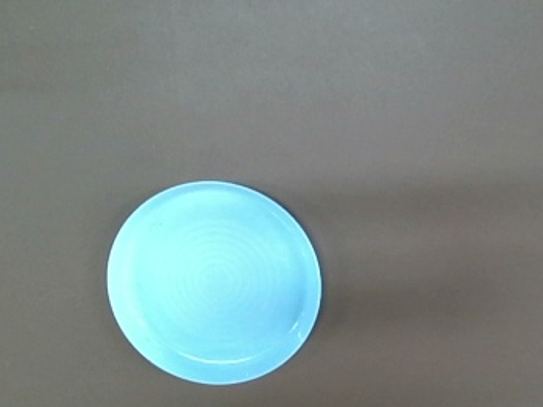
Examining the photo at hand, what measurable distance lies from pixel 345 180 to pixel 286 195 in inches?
2.10

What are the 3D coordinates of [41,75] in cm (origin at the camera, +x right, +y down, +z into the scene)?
(-18.7, -10.4, 53.3)

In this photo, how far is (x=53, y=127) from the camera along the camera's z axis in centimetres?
54.0

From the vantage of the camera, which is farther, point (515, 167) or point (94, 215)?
point (94, 215)

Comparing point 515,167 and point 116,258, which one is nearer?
point 515,167

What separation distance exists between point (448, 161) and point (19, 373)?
0.442m

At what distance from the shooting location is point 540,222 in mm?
511

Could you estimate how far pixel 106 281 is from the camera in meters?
0.561

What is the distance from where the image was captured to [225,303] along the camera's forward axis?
21.52 inches

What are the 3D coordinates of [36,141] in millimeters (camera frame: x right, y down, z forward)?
(-197, -51, 544)

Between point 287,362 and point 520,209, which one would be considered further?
point 287,362

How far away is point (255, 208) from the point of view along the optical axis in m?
0.527

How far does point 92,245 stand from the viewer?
556 millimetres

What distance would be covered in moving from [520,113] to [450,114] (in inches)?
2.35

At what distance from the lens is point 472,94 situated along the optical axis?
1.638ft

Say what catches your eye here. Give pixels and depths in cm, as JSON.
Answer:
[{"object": "pale blue plate", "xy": [214, 283], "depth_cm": 54.5}]

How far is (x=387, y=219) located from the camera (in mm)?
525

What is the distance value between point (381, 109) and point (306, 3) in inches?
4.07
